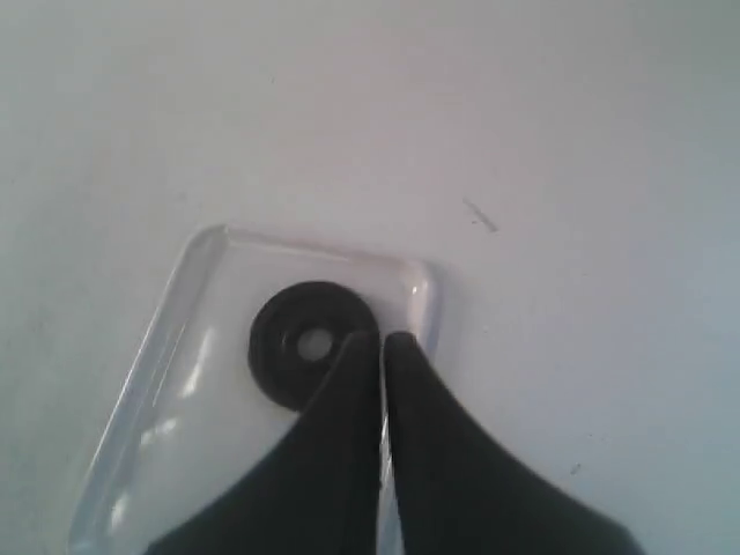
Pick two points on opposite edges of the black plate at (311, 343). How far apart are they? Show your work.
True size ~ 9.3 cm
Opposite edges: (257, 383), (350, 289)
Size in pixels = sqrt((350 - 257)**2 + (383 - 289)**2) = 132 px
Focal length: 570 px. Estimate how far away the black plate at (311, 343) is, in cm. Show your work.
Distance from the camera = focal length * true size / size in pixels = 570 * 9.3 / 132 = 40.2 cm
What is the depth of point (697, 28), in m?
0.512
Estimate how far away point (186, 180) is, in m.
0.489
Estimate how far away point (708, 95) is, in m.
0.483
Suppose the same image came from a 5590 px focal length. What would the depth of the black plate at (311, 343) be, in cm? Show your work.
Distance from the camera = focal length * true size / size in pixels = 5590 * 9.3 / 132 = 393.8 cm
